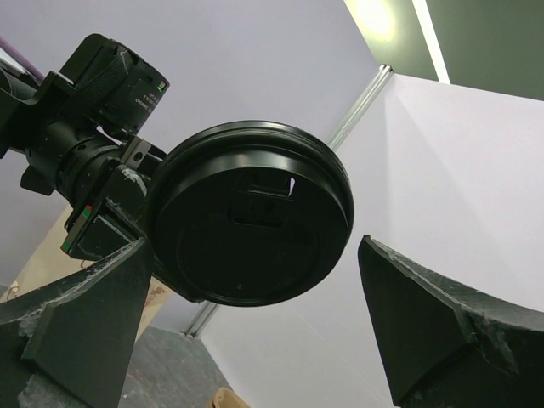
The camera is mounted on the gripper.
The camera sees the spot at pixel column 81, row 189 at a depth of 24 cm.
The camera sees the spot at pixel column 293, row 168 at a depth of 13 cm.
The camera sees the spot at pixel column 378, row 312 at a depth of 13 cm.
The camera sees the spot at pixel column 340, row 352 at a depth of 80 cm.
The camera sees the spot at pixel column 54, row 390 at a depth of 8 cm.
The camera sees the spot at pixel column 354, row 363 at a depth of 77 cm.
